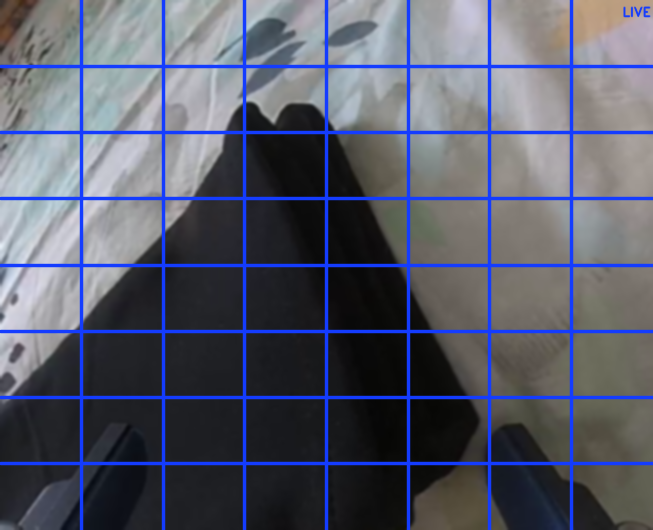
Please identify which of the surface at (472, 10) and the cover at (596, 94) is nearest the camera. The cover at (596, 94).
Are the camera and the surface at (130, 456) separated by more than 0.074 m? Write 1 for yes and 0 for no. 1
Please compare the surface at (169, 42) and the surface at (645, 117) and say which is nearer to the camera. The surface at (645, 117).
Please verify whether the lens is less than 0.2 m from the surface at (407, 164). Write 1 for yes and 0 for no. 1
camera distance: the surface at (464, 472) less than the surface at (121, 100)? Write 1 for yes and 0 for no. 1
